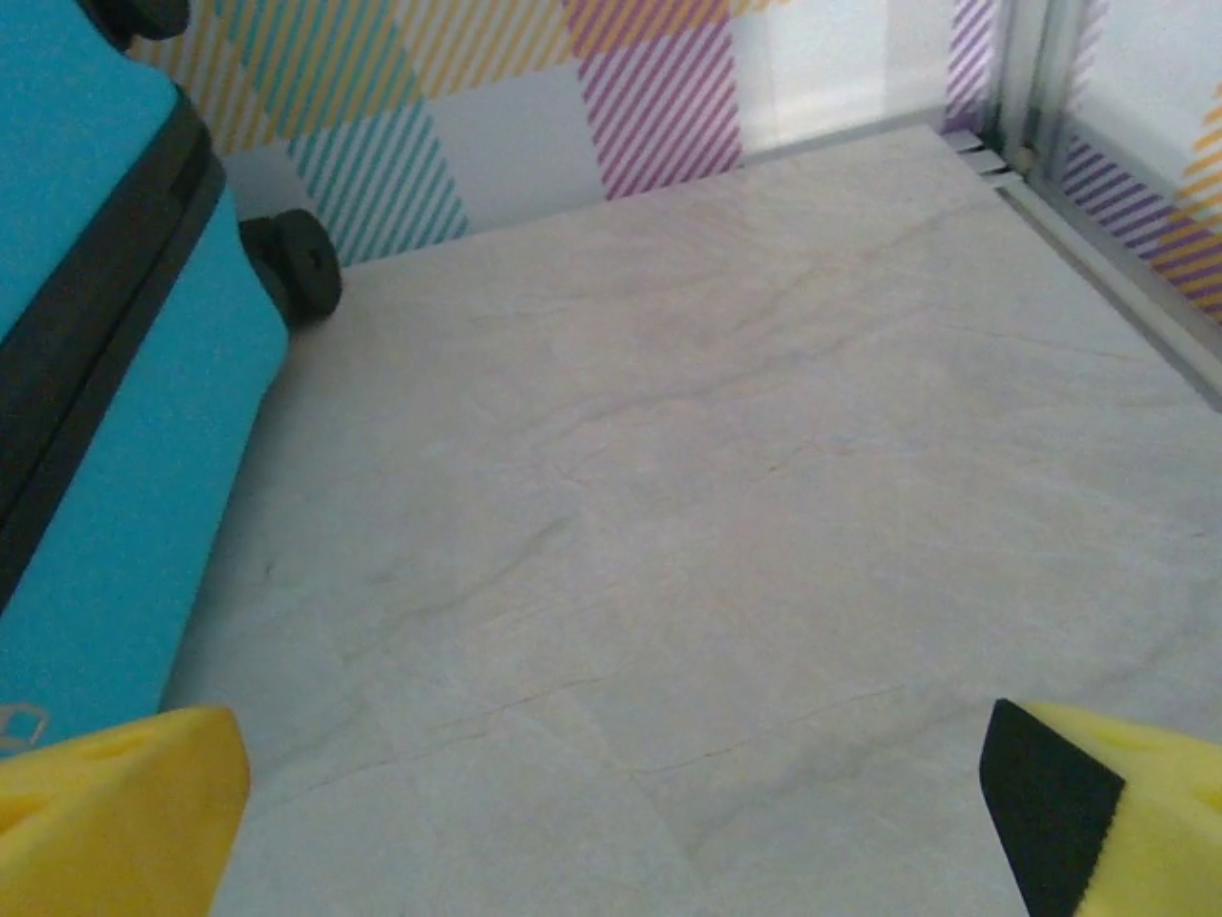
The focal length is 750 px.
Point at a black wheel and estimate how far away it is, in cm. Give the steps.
Pixel: (296, 264)
Edges: (274, 216), (324, 317)
Apparent span = √((324 - 274)² + (317 - 216)²) = 113 px
Physical span ≈ 5.8 cm
Distance from the camera = focal length · physical span / apparent span = 750 · 5.8 / 113 = 38.5 cm
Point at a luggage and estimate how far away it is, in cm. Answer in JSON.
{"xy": [96, 383], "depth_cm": 22.7}
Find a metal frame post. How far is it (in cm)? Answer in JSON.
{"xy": [1041, 98], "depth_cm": 42.4}
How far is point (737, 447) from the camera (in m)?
0.30
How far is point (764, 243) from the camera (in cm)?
39.0
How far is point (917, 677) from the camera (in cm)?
22.1
